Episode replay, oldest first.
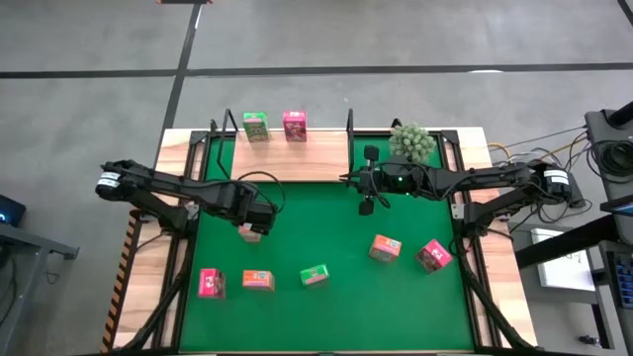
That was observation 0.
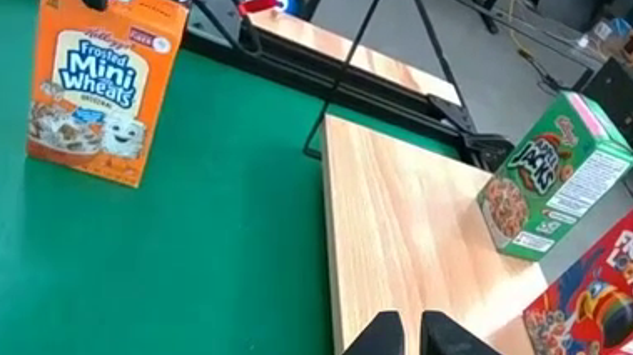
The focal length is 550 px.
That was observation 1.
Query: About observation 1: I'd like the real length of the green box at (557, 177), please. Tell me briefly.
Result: About 13 cm, I think.
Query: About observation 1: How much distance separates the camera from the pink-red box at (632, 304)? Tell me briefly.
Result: It's 33 cm away.
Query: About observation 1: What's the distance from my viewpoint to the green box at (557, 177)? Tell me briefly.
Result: That's 41 cm.
